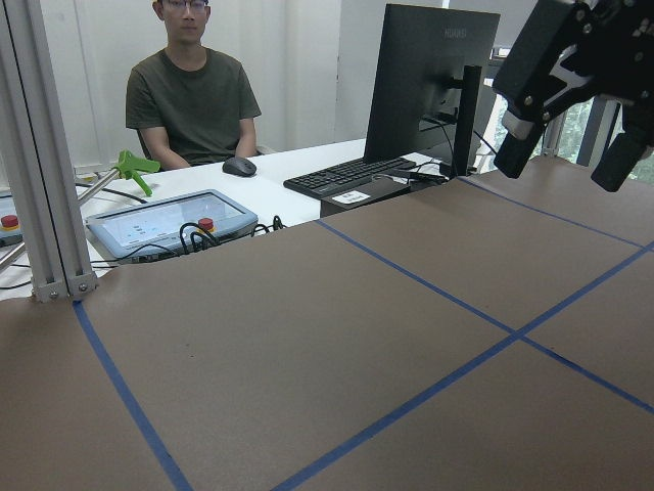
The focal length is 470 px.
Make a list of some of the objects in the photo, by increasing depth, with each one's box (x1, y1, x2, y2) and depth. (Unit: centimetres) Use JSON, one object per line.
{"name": "aluminum profile post", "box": [0, 0, 97, 302], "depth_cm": 50.2}
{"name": "black computer monitor", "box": [364, 4, 500, 177], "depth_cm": 107.1}
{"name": "green clamp", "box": [114, 149, 160, 197], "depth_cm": 115.6}
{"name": "black keyboard", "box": [283, 158, 415, 199], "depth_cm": 133.8}
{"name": "black computer mouse", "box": [222, 157, 256, 177], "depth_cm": 136.0}

